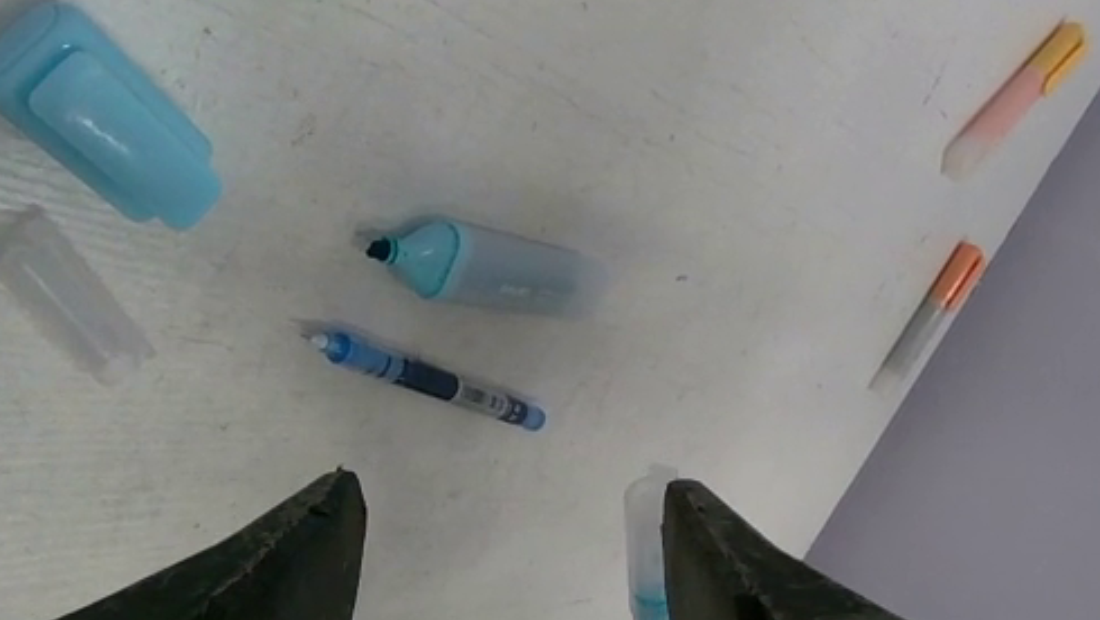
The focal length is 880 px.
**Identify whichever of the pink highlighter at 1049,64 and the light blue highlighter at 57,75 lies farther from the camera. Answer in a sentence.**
Looking at the pink highlighter at 1049,64 and the light blue highlighter at 57,75, the one further back is the pink highlighter.

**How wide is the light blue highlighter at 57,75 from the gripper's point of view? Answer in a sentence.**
Edge to edge, the light blue highlighter at 57,75 spans 2.2 cm.

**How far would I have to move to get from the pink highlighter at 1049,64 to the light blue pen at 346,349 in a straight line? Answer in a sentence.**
The distance separating the pink highlighter at 1049,64 and the light blue pen at 346,349 is roughly 46.0 cm.

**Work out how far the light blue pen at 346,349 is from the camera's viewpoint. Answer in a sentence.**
The light blue pen at 346,349 has a depth from the camera of 24.8 cm.

